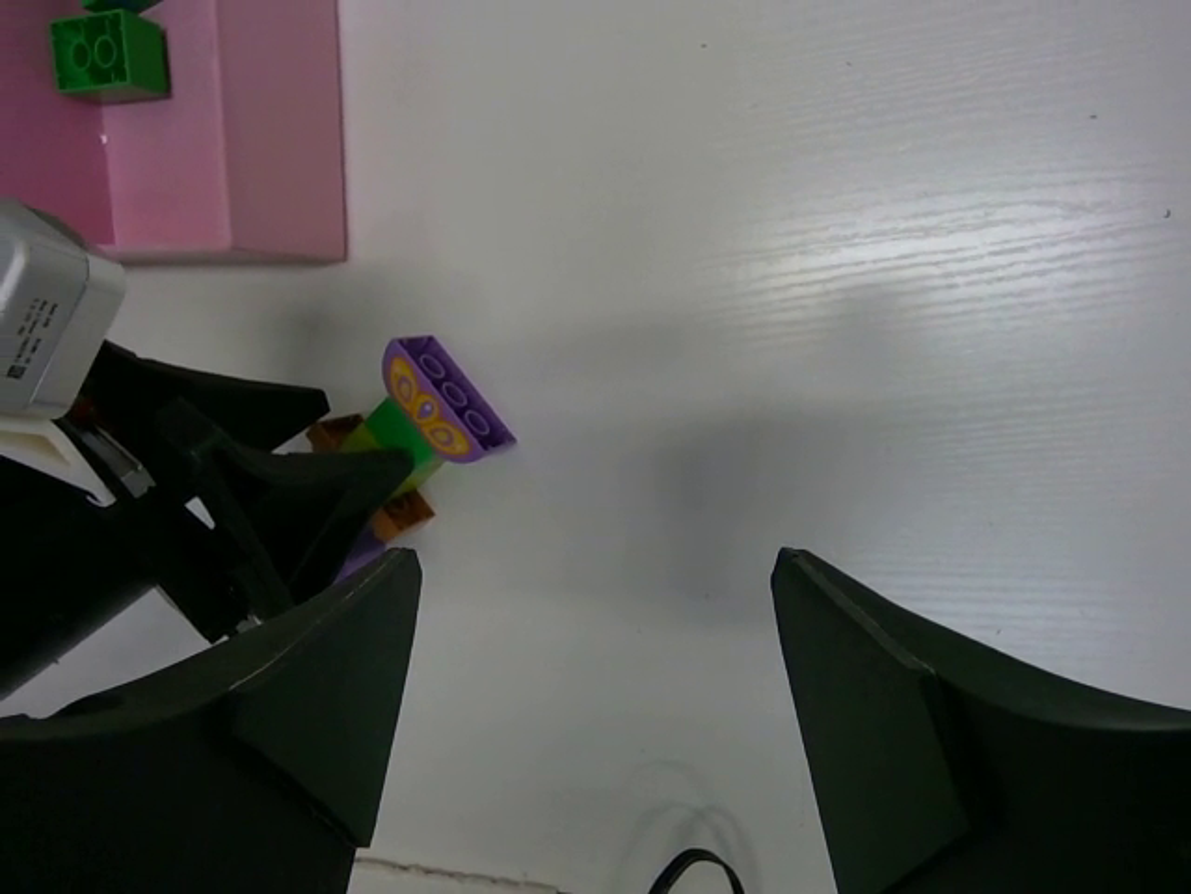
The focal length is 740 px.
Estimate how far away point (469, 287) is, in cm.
32.5
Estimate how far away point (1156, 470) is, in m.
0.255
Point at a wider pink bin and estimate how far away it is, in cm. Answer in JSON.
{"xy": [196, 187], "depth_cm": 35.9}
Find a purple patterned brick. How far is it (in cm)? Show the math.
Location: (428, 382)
Edges: (394, 342), (484, 456)
Size in the image = √((484 − 394)² + (456 − 342)²) = 145 px
True size ≈ 6.2 cm
Depth = focal length × true size ÷ size in the image = 740 × 6.2 ÷ 145 = 31.6 cm
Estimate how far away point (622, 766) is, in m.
0.346
